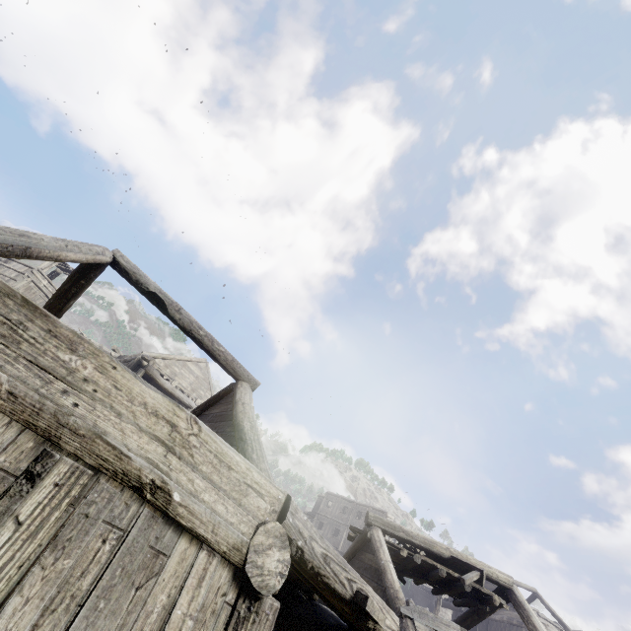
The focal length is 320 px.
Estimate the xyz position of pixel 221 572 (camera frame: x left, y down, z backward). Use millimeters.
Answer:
(926, 2526, -3104)

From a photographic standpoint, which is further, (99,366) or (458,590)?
(458,590)

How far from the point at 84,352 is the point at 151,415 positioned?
0.87 metres

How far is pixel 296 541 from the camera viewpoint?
11.7ft

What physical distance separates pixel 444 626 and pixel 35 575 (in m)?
8.98

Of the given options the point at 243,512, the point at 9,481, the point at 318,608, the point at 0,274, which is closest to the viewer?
the point at 9,481

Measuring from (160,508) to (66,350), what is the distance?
1.70m

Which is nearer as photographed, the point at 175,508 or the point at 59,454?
the point at 59,454

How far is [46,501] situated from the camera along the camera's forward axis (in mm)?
2432

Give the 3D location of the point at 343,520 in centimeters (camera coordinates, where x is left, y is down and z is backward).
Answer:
(-356, 2594, -4000)

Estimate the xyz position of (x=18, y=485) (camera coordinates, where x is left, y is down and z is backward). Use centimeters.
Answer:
(227, 130, -241)

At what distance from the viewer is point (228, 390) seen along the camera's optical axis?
861cm

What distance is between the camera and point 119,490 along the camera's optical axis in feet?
9.32

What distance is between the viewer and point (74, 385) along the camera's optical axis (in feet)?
9.35

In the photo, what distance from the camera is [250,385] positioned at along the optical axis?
8.65 m

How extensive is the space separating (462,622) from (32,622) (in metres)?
14.4

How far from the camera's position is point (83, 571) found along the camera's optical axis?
2.53 meters

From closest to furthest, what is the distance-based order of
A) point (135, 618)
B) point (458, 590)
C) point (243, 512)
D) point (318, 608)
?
point (135, 618) → point (243, 512) → point (318, 608) → point (458, 590)

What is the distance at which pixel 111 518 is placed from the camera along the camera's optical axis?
2744 millimetres

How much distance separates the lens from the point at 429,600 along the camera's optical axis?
142 ft

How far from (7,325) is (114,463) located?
149 centimetres

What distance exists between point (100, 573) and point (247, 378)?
20.0 feet
